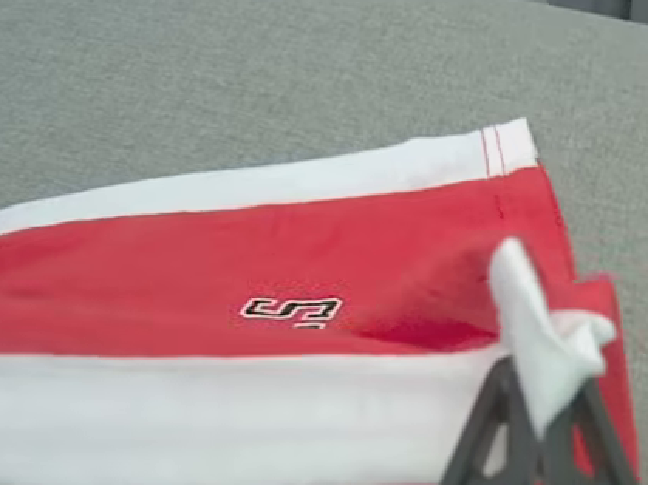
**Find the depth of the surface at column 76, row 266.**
10.1 inches.

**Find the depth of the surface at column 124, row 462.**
6.4 inches.

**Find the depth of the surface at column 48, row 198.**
11.5 inches.

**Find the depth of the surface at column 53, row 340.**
7.1 inches.

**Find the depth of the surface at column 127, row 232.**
10.6 inches.

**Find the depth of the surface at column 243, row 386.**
6.3 inches.

